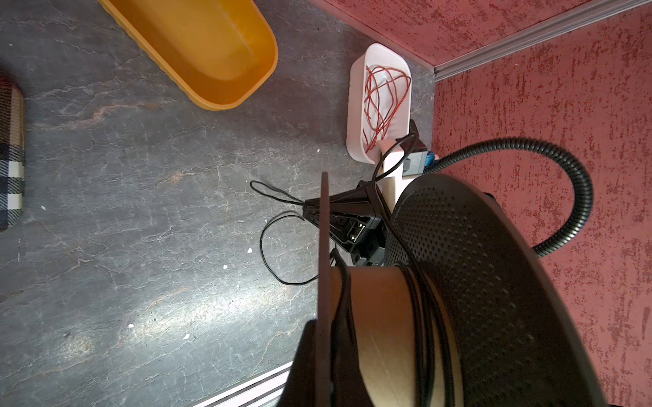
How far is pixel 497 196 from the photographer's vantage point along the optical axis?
2.194 ft

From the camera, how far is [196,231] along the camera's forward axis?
378 millimetres

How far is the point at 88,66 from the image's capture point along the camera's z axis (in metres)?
0.29

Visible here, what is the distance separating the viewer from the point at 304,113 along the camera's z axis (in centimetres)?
48.0

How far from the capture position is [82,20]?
0.949 ft

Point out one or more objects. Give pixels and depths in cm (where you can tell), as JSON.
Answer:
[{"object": "yellow tub", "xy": [211, 42], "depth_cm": 37.1}, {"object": "thin black cable", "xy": [430, 334]}]

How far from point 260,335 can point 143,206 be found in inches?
11.87

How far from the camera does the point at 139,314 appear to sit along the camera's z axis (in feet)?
1.11

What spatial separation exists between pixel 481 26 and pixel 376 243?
2.126 ft

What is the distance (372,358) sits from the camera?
0.336 ft

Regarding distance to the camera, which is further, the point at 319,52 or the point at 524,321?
the point at 319,52

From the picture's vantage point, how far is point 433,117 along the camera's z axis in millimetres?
818

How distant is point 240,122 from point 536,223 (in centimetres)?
75.5

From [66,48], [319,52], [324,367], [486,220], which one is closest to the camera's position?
[324,367]

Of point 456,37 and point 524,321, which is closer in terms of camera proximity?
point 524,321

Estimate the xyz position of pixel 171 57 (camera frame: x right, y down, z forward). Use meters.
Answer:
(-0.225, -0.201, 0.341)

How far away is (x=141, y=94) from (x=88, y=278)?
246 millimetres

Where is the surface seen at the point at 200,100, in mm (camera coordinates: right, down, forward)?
(-167, -130, 313)
